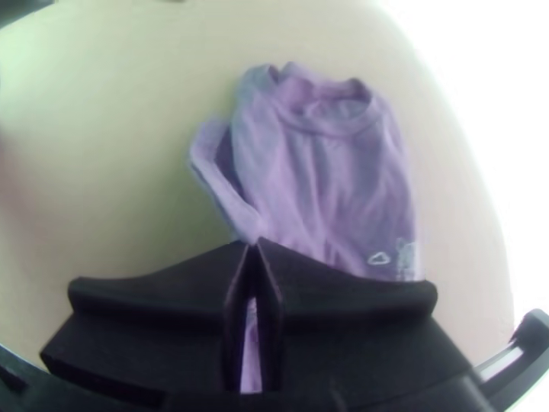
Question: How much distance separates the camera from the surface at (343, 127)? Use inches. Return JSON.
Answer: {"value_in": 7.8}

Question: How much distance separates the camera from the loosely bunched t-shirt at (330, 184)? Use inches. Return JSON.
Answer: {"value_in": 7.4}

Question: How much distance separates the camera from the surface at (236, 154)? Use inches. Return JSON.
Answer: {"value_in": 6.9}

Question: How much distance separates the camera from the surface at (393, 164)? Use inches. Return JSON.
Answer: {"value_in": 7.6}

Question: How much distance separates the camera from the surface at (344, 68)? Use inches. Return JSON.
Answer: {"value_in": 11.0}

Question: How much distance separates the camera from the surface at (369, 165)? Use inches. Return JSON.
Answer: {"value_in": 7.6}

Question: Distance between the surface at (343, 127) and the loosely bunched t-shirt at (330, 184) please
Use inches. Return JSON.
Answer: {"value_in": 2.0}

